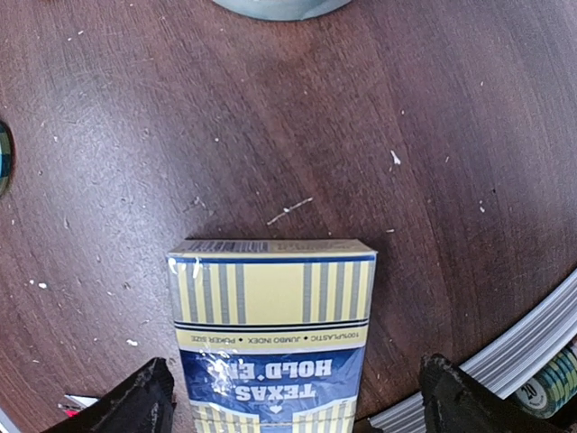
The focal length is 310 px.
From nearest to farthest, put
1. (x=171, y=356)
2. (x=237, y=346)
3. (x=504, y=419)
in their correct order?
1. (x=504, y=419)
2. (x=237, y=346)
3. (x=171, y=356)

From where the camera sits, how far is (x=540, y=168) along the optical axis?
116 mm

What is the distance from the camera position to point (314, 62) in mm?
101

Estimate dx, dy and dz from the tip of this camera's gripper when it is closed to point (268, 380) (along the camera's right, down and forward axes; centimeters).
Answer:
(-1.0, 0.3, 0.4)

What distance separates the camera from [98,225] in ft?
0.337

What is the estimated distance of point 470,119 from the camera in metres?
0.109

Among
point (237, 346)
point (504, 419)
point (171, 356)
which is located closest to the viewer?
point (504, 419)

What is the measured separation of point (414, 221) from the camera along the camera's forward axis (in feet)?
0.373

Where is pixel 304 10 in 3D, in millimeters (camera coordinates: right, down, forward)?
(4, -72, 92)

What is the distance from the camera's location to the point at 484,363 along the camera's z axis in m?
0.119

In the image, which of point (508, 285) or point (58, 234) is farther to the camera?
point (508, 285)

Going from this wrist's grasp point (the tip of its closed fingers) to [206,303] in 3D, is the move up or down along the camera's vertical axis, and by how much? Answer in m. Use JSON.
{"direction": "up", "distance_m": 0.027}

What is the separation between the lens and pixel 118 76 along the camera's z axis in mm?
95

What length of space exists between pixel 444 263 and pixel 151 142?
0.412 feet

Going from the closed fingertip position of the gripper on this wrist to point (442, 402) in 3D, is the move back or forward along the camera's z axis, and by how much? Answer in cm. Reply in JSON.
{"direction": "back", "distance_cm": 1.9}

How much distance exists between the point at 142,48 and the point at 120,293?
9.6cm

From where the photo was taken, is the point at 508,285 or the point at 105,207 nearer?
the point at 105,207

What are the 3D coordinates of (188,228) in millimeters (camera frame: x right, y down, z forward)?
(-38, 5, 106)

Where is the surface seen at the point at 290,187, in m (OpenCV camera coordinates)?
(-0.001, -0.010, 0.107)

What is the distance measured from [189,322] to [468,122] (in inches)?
5.13

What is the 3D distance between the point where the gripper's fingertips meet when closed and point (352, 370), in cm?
2.1

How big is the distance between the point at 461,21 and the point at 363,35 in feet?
0.165

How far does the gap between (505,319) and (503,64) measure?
127mm

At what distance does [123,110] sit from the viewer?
0.318 ft

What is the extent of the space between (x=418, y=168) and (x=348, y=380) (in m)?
0.084

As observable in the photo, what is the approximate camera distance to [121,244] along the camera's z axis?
10.5 cm

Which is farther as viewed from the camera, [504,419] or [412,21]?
[412,21]
